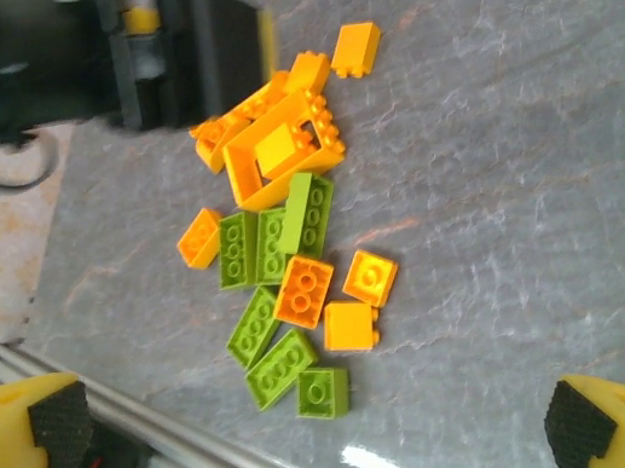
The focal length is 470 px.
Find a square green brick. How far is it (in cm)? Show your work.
Location: (323, 387)
Endpoints: (299, 393), (348, 393)
Span in pixels = 348 - 299 = 49 px
Actual span ~ 3.7 cm
Distance from the camera = focal length * actual span / span in pixels = 470 * 3.7 / 49 = 35.5 cm
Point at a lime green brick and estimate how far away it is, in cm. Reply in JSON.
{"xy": [271, 377], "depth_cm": 37.1}
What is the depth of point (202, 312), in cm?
45.0
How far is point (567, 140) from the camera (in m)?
0.289
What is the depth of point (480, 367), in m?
0.291
